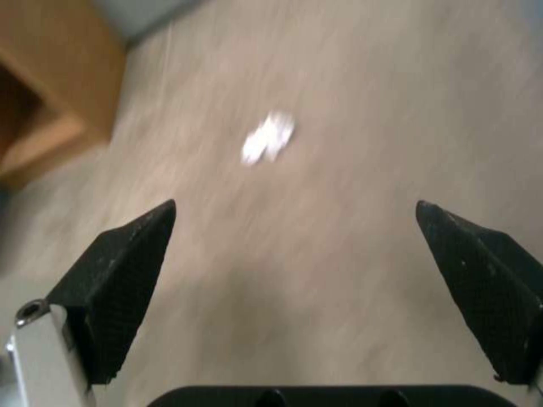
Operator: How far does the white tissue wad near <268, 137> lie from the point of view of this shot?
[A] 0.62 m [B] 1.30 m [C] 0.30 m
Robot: [A]
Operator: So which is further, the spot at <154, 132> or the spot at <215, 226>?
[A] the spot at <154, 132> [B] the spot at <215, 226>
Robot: [A]
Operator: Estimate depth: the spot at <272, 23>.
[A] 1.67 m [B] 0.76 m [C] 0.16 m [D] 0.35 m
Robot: [B]
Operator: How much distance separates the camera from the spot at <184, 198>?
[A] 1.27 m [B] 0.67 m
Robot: [B]
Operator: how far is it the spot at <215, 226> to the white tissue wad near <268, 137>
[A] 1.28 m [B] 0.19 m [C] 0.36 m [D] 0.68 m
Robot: [B]
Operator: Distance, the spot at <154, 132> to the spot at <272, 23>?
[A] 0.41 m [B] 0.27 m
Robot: [A]
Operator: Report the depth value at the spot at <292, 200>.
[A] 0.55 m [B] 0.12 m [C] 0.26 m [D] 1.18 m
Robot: [A]
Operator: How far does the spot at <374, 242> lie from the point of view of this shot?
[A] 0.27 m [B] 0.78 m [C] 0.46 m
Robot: [C]
